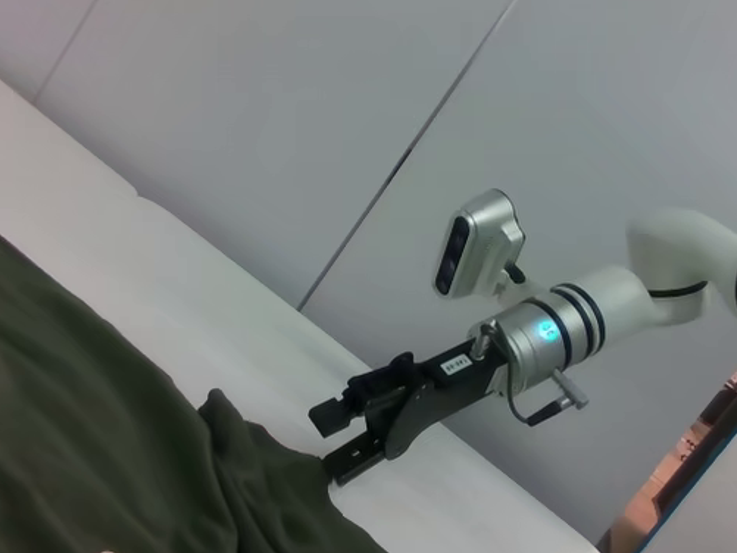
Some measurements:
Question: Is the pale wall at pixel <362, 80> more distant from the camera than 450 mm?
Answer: Yes.

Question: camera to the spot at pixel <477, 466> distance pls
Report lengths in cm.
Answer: 84.4 cm.

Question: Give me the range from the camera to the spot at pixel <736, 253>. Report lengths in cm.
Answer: 63.3 cm.

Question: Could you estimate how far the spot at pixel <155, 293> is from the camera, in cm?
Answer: 71.2 cm.

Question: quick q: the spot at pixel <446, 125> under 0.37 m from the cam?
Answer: No.

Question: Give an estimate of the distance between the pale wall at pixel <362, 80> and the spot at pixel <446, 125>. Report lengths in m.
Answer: 0.100 m.

